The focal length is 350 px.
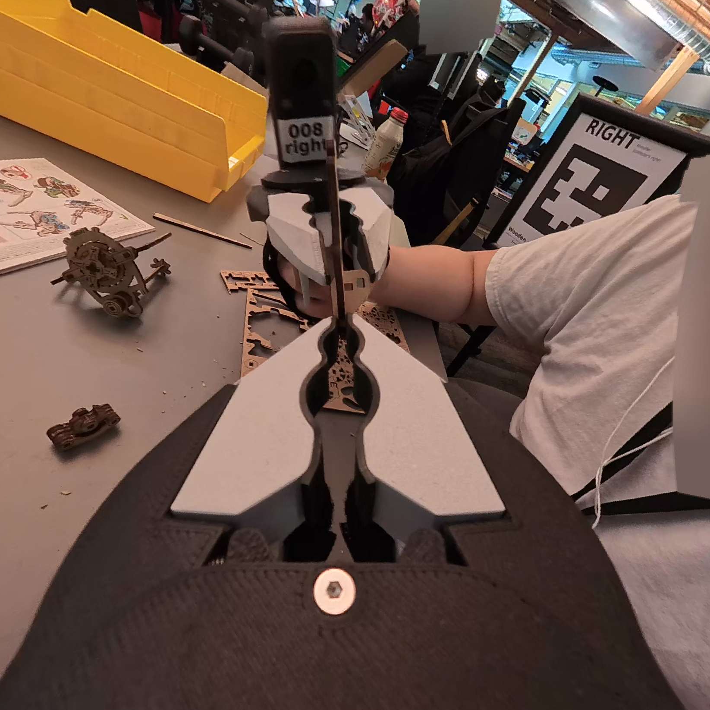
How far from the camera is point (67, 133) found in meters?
0.381

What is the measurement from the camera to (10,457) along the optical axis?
173 millimetres

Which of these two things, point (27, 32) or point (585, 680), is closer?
point (585, 680)

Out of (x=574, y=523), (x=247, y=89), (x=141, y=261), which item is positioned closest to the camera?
(x=574, y=523)

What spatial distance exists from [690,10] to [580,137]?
6388 millimetres

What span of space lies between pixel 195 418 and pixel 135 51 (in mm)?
655

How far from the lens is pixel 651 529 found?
10.21 inches

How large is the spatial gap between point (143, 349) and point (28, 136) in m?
0.336

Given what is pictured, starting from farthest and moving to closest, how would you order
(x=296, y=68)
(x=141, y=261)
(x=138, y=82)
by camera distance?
(x=138, y=82)
(x=141, y=261)
(x=296, y=68)

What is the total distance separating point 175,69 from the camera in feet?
1.610

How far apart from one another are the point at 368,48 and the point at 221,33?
408mm

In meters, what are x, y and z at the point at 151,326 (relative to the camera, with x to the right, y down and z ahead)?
(-0.159, -0.022, 0.266)

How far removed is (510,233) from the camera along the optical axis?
2.527 ft

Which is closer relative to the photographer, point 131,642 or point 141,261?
point 131,642

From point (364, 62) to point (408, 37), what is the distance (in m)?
0.187

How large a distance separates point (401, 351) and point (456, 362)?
0.882 meters

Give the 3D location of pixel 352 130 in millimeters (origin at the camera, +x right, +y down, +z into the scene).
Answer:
(-10, -851, 1302)

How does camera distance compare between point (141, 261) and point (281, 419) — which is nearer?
point (281, 419)

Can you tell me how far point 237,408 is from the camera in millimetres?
87

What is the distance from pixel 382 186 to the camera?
23.1cm

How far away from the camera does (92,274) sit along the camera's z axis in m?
0.235

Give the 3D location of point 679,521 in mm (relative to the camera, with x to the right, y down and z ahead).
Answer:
(225, 116, 250)

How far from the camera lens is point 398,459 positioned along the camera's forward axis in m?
0.075
